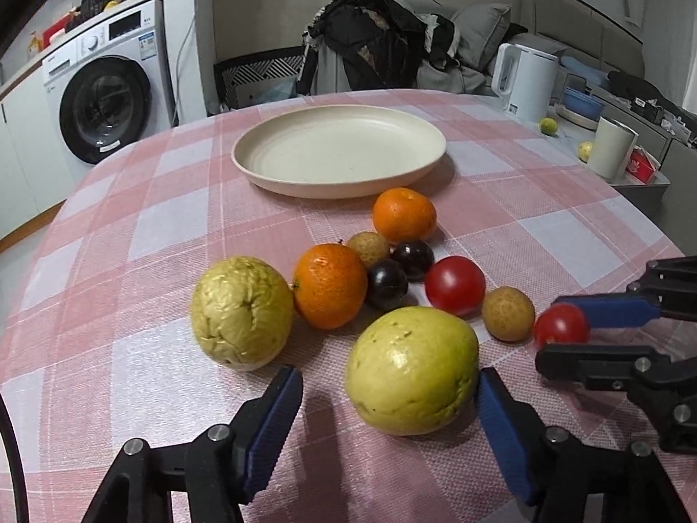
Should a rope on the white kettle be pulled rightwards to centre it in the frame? no
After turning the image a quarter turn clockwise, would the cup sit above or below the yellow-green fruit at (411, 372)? below
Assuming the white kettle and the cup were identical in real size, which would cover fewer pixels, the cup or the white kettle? the white kettle
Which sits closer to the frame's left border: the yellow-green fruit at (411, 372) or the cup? the yellow-green fruit
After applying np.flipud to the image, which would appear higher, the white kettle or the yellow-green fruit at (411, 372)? the yellow-green fruit
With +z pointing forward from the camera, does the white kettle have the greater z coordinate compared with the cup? yes
